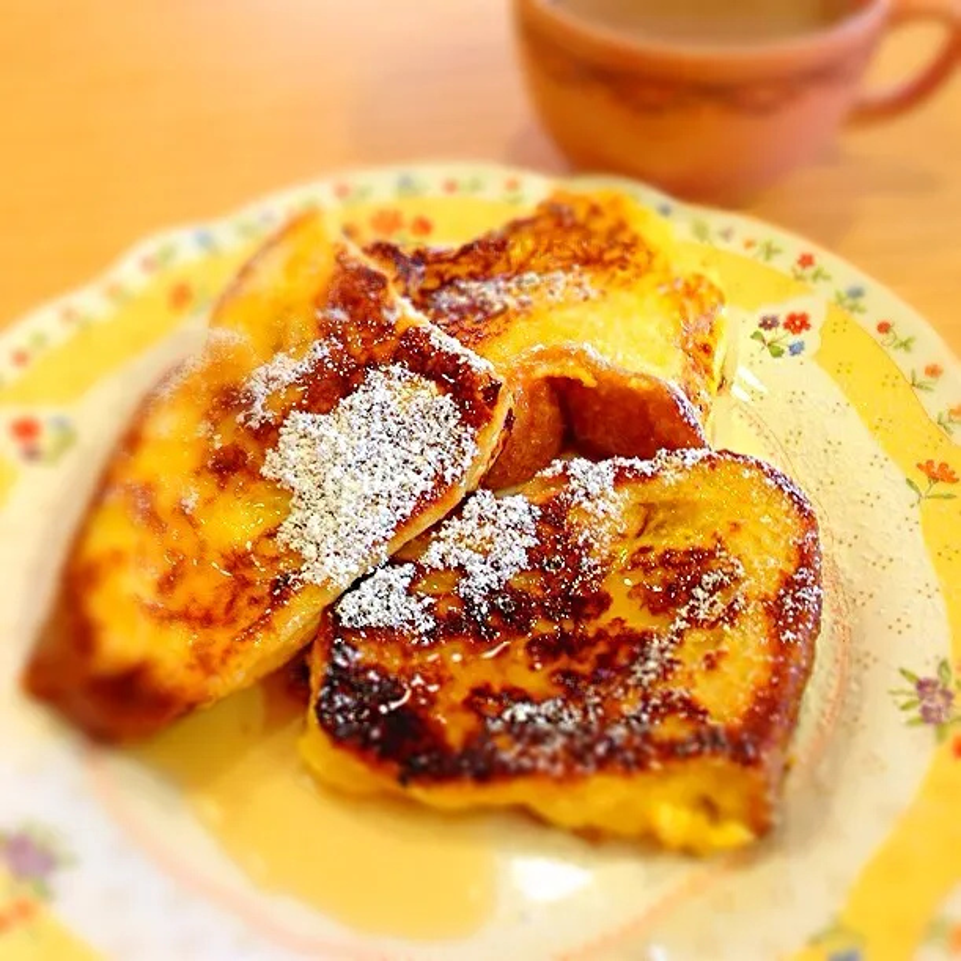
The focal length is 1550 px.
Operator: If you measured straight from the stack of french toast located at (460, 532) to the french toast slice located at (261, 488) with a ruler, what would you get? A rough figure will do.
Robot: 4 centimetres.
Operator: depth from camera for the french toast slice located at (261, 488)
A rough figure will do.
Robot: 31 centimetres.
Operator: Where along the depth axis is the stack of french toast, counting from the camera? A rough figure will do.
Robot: 31 centimetres.
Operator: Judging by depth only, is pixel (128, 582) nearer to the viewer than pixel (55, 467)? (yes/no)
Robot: Yes.
